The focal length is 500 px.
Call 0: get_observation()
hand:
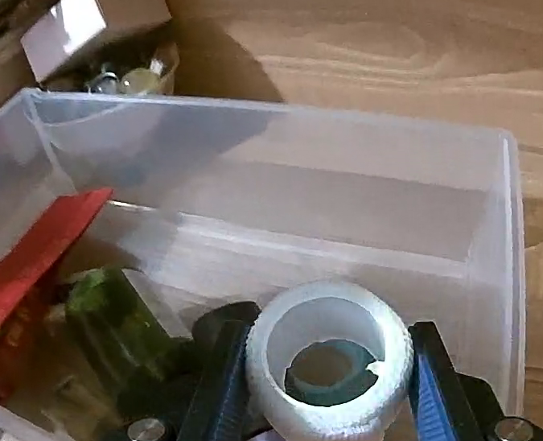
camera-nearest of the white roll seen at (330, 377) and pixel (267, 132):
the white roll seen at (330, 377)
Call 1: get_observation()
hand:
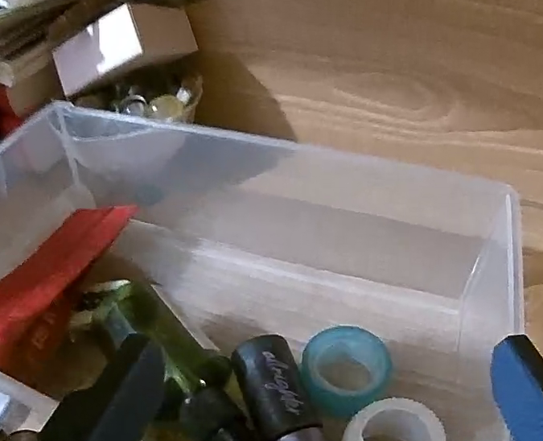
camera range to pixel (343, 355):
20.6 cm
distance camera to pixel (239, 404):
18.7 cm
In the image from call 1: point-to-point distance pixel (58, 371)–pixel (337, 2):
26.0 cm
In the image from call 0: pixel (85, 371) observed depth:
19.1 cm
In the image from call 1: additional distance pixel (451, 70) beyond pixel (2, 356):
9.5 cm
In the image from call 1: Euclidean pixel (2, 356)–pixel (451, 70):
28.9 cm
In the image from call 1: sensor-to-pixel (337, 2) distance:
28.6 cm
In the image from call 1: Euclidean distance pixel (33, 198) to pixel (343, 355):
19.2 cm
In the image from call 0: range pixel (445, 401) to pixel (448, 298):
14.4 cm
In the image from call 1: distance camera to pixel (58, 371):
21.3 cm
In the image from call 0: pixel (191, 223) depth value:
27.1 cm
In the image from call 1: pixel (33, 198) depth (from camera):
26.4 cm
